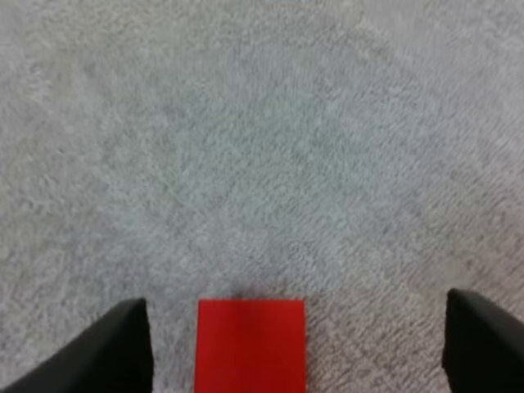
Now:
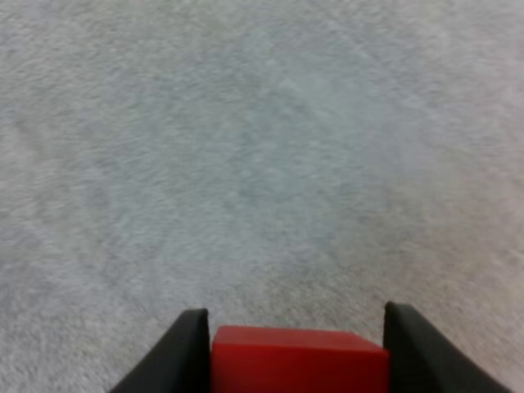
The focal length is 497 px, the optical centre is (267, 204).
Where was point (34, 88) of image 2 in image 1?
[103, 34]
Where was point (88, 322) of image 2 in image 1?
[151, 270]
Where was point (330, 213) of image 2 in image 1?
[412, 165]
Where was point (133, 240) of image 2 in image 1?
[198, 189]
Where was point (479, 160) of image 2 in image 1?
out of view
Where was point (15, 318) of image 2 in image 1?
[80, 262]
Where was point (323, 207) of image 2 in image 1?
[404, 159]
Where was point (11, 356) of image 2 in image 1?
[73, 302]
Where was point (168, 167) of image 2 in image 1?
[235, 114]
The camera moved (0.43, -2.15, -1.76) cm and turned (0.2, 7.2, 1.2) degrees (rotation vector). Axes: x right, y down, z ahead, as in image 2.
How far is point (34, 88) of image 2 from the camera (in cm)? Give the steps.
In image 1: (103, 34)
Lens distortion: small
With the camera's turn undone = (103, 34) rotated by (-0.2, -7.2, -1.2) degrees = (27, 31)
Disparity in y = 31 − 88 = -57 px
Pixels from centre = 31 − 204 = -173 px
Depth = (focal length × move down − pixels from centre × move ahead) / disparity = (497 × (-2.15) − (-173) × (-1.76)) / (-57) = (-1068.55 − 304.48) / (-57) = -1373.03 / (-57) = 24.1 cm
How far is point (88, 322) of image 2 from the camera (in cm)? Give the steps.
In image 1: (151, 270)
Lens distortion: small
With the camera's turn undone = (151, 270) rotated by (-0.2, -7.2, -1.2) degrees = (84, 278)
Disparity in y = 278 − 322 = -44 px
Pixels from centre = 278 − 204 = 74 px
Depth = (focal length × move down − pixels from centre × move ahead) / disparity = (497 × (-2.15) − 74 × (-1.76)) / (-44) = (-1068.55 − (-130.24)) / (-44) = -938.31 / (-44) = 21.3 cm
